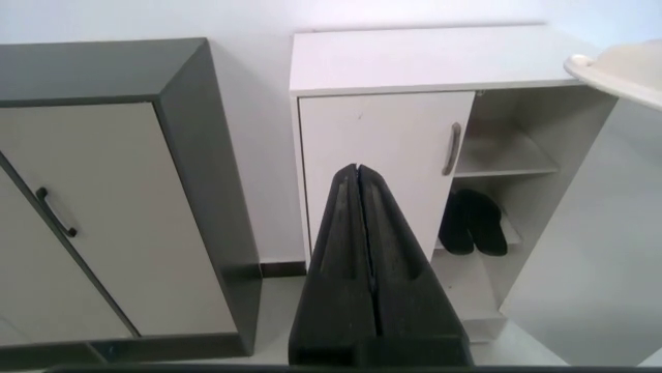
I'm wondering how far point (x=268, y=223) is from the bare shelf at (x=502, y=159).
A) 15 in
B) 23 in
C) 54 in
D) 35 in
B)
How far off is point (x=390, y=127) from whoever took this picture?
A) 18 in
B) 29 in
C) 47 in
A)
Please compute the straight-line distance between point (x=150, y=25) and point (x=366, y=65).
A) 33 in
B) 72 in
C) 7 in
D) 16 in
D)
Let me know whether the bare shelf at (x=502, y=159) is farther from the camera than 10 in.
A) No
B) Yes
B)
Does point (x=268, y=223) lie beyond 20 in of the camera?
A) Yes
B) No
A)
What depth does the camera see point (x=366, y=65) at?
A) 2 in
B) 9 in
C) 18 in
D) 4 in
C)
Give the depth of point (x=150, y=25) relative to the camera.
A) 23 in
B) 11 in
C) 5 in
A)
